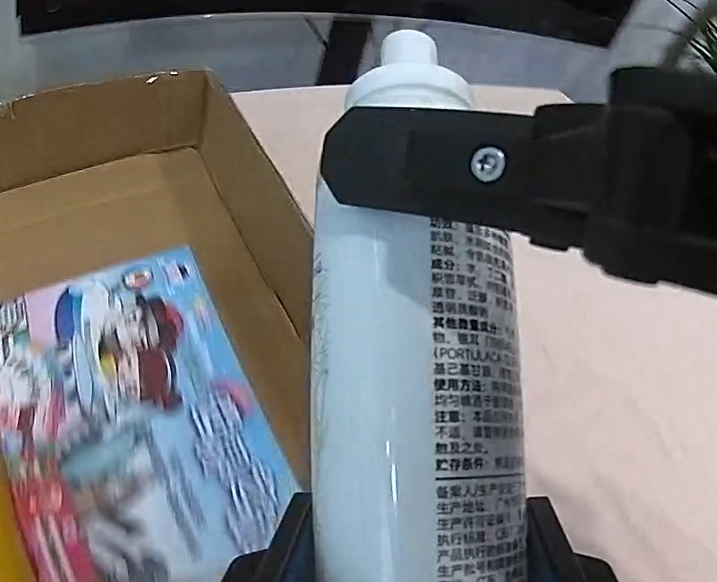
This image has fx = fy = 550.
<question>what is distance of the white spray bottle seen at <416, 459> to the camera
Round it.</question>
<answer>10 centimetres</answer>
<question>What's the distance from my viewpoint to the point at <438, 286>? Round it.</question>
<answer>11 centimetres</answer>
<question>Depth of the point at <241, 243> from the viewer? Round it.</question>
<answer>37 centimetres</answer>
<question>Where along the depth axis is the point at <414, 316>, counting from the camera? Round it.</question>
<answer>10 centimetres</answer>
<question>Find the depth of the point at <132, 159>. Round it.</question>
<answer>39 centimetres</answer>
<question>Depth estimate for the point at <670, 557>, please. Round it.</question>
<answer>30 centimetres</answer>
